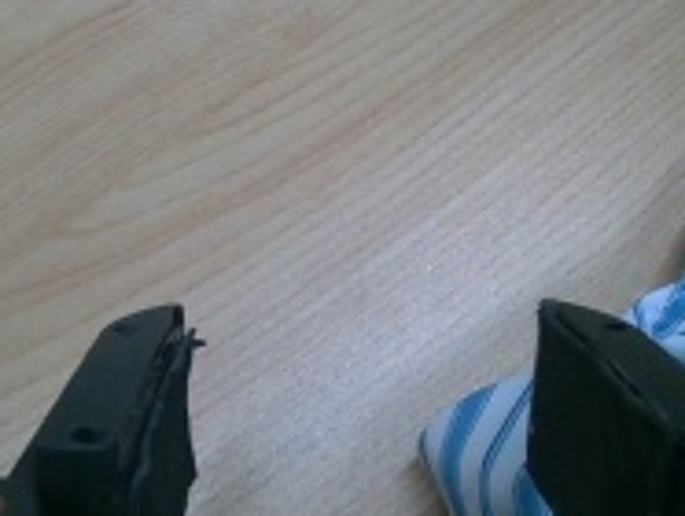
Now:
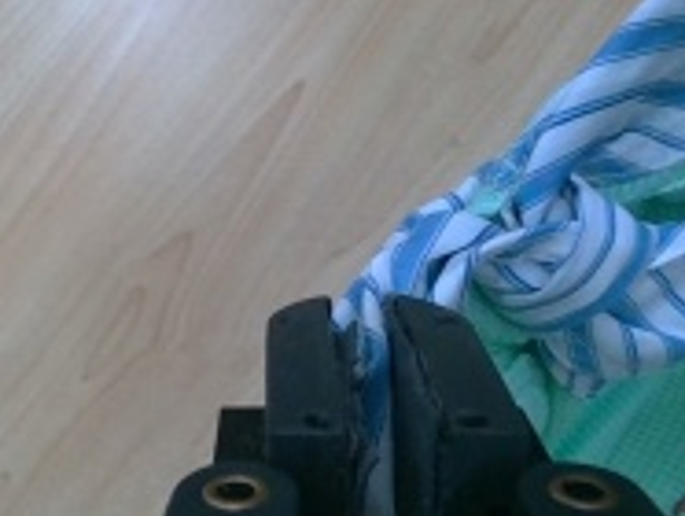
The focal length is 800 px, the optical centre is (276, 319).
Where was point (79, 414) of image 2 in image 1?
[60, 33]
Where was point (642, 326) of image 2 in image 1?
moved
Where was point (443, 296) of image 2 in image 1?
moved
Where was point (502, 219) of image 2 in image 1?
moved
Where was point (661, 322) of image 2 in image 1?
moved
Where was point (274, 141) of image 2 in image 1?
out of view
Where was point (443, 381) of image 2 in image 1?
on the gripper
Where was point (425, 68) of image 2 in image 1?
out of view
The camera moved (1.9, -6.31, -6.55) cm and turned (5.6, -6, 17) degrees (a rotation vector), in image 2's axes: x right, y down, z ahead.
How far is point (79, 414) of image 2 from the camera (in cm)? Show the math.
In image 1: (60, 33)
Lens distortion: small
Corrected for the turn = (60, 33) rotated by (-5.6, 6, -17) degrees = (92, 183)
Parallax in y = 183 - 414 = -231 px
Pixels from centre = 183 - 319 = -136 px
Depth = (focal length * move down - pixels from centre * move ahead) / parallax = (800 * (-6.31) - (-136) * (-6.55)) / (-231) = (-5048 - 890.8) / (-231) = -5938.8 / (-231) = 25.7 cm
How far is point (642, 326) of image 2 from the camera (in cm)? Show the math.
In image 1: it moved, so can't triangulate
Estimated depth ≈ 11.2 cm
